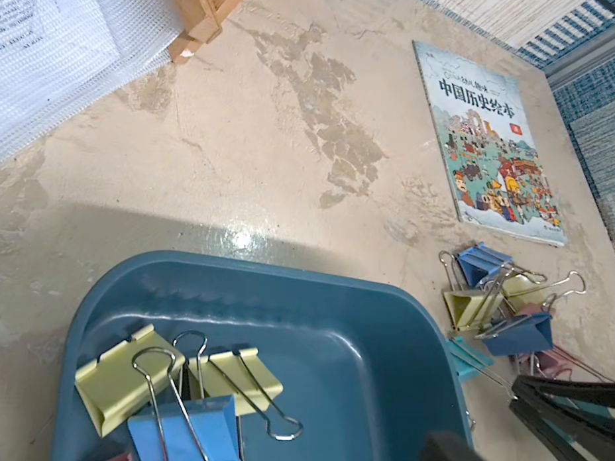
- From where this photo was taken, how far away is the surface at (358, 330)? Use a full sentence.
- The depth of the surface at (358, 330) is 327 millimeters.
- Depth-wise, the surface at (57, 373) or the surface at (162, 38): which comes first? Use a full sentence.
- Out of the surface at (57, 373) and the surface at (162, 38), closest to the camera is the surface at (57, 373).
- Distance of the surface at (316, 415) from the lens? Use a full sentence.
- Relative to the camera, the surface at (316, 415) sits at a depth of 307 millimeters.
